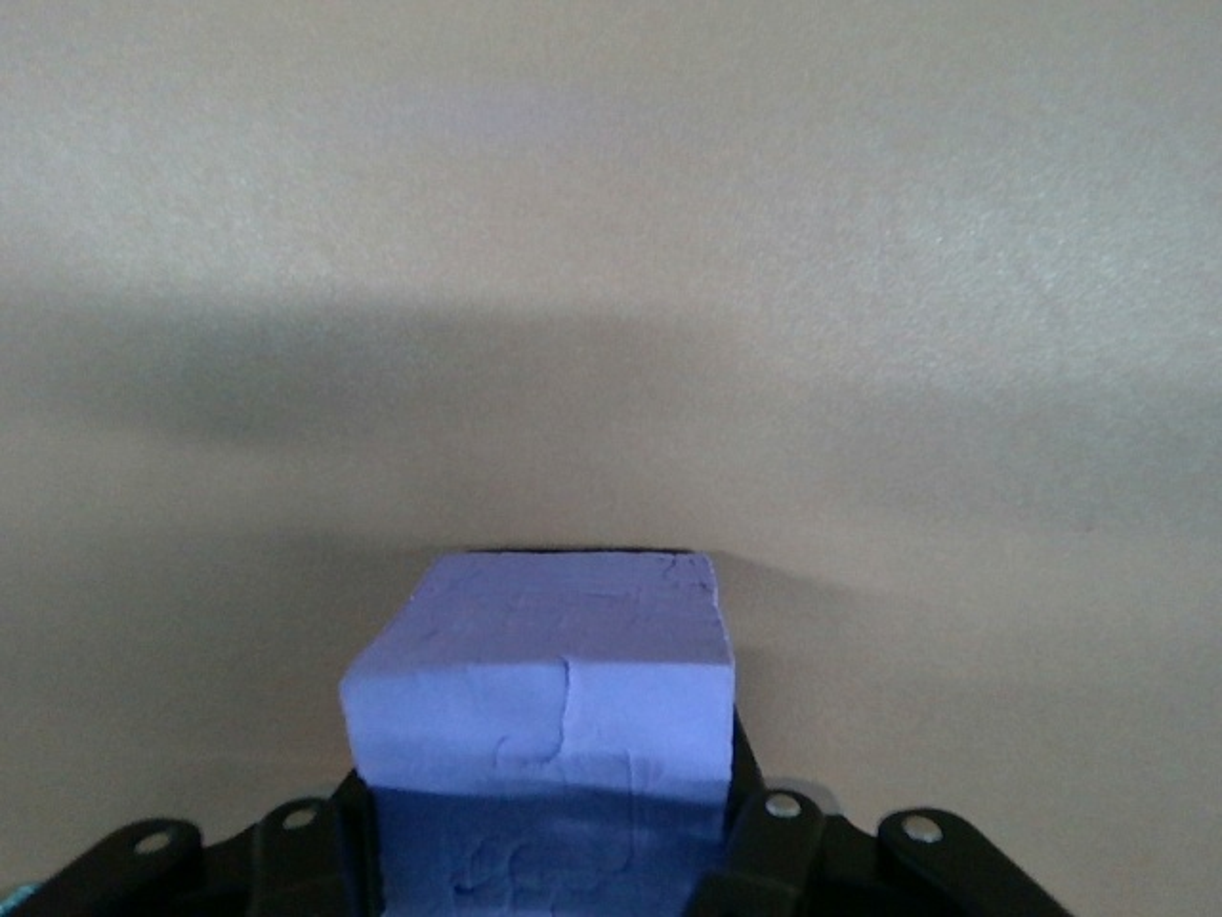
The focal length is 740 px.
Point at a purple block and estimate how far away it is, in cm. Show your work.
Position in the image: (541, 711)
Opposite edges: (350, 733), (730, 733)
Size in the image = 730 - 350 = 380 px
Real size ≈ 5.7 cm
Distance = focal length × real size / size in the image = 740 × 5.7 / 380 = 11.1 cm
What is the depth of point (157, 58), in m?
0.162
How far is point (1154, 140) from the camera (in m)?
0.148
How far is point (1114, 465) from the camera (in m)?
0.161
